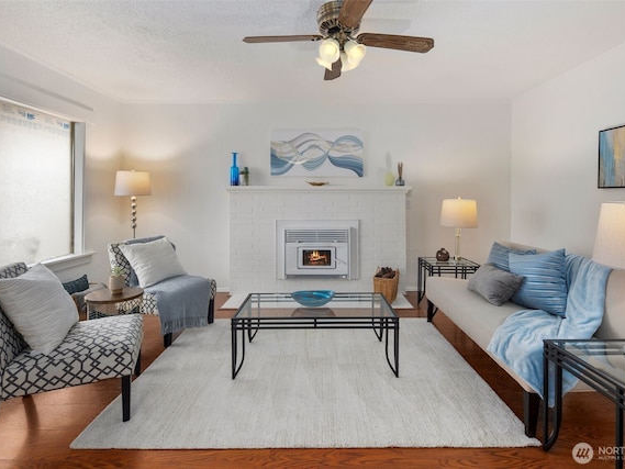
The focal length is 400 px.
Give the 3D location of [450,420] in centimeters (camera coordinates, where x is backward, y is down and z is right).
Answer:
(-209, 98, 74)

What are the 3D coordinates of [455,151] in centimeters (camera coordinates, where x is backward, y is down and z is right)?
(-503, -106, 182)

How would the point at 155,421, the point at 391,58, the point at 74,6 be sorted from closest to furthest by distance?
the point at 155,421 < the point at 74,6 < the point at 391,58

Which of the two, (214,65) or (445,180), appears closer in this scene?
(214,65)

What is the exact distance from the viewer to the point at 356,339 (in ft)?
10.9

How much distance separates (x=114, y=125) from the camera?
4903mm

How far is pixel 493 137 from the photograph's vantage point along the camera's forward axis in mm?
5012

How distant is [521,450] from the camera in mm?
1852

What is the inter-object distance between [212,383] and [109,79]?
11.0ft

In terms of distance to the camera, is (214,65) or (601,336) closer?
(601,336)

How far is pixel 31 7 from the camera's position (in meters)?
2.61

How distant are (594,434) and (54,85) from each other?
492cm

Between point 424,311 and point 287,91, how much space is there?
290 centimetres

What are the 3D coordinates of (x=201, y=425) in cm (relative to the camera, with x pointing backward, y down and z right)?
(-208, 99, -57)

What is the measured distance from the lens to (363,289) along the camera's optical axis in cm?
487

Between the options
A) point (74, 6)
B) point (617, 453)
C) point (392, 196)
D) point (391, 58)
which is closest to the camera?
point (617, 453)

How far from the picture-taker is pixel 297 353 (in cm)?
305

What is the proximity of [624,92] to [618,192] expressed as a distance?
80 centimetres

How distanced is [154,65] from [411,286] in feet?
12.6

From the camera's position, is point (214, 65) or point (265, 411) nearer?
point (265, 411)

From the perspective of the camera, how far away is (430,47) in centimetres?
237

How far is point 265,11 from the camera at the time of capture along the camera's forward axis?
260 cm

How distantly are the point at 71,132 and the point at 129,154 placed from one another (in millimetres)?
898
